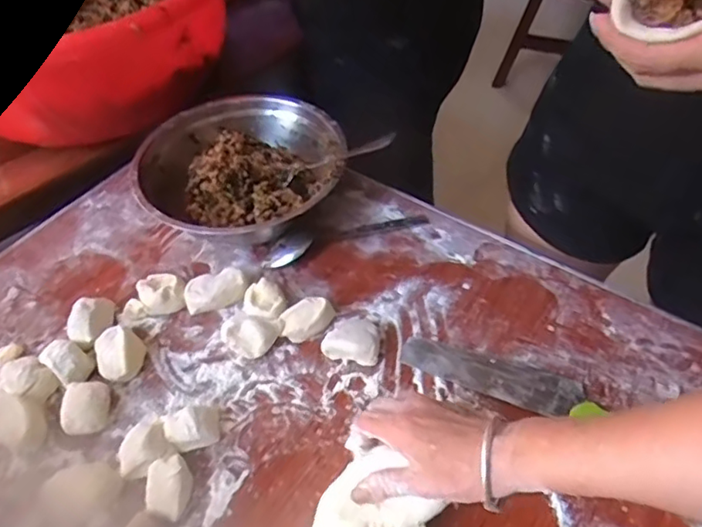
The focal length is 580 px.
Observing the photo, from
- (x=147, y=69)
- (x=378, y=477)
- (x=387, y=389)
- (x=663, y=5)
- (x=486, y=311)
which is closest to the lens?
(x=663, y=5)

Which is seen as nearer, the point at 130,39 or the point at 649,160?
the point at 649,160

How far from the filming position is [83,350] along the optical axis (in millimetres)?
569

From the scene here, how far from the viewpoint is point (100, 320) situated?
0.589 metres

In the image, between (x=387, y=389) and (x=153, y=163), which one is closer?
(x=387, y=389)

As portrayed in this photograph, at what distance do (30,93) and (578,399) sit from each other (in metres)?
0.683

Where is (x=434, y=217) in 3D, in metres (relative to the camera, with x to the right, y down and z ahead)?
(0.100, -0.055, 0.694)

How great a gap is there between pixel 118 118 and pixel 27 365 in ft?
1.066

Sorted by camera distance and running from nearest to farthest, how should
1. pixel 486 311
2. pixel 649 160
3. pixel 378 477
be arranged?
pixel 378 477 → pixel 649 160 → pixel 486 311

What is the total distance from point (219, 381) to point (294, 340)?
0.269 feet

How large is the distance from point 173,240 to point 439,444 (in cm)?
42.8

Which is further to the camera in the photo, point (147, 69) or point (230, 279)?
point (147, 69)

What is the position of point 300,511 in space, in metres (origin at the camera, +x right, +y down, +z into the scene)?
(-0.042, 0.204, 0.479)

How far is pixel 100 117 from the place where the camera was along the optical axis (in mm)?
709

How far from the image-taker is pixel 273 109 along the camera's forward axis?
0.751 meters

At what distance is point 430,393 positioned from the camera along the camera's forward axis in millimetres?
545

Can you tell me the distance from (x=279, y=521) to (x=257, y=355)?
0.500 feet

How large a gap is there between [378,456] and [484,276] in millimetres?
272

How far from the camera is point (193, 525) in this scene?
0.472 meters

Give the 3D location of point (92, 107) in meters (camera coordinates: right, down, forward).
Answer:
(-0.310, -0.186, 0.696)

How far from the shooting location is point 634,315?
589 millimetres

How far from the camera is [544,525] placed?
1.513ft

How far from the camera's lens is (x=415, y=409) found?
1.344ft
